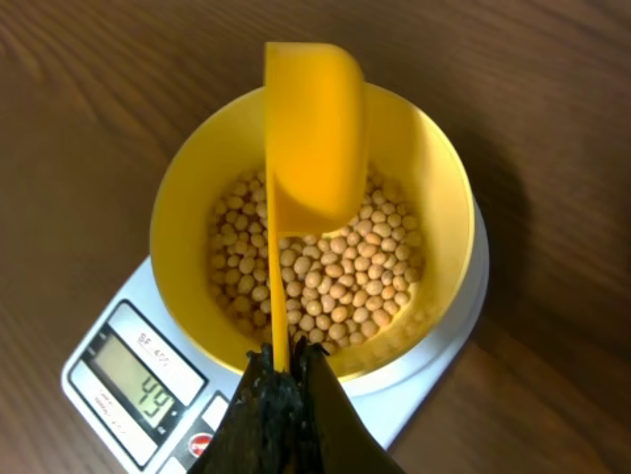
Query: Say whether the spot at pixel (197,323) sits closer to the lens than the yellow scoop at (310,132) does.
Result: Nope
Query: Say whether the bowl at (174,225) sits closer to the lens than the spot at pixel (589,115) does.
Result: Yep
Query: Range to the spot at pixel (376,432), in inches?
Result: The camera is 7.2 in from the spot at pixel (376,432).
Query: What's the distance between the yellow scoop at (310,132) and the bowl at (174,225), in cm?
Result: Looks like 8.3 cm.
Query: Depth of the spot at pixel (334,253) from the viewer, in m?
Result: The camera is 0.185 m from the spot at pixel (334,253).
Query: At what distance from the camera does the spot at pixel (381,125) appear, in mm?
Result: Close to 173 mm.
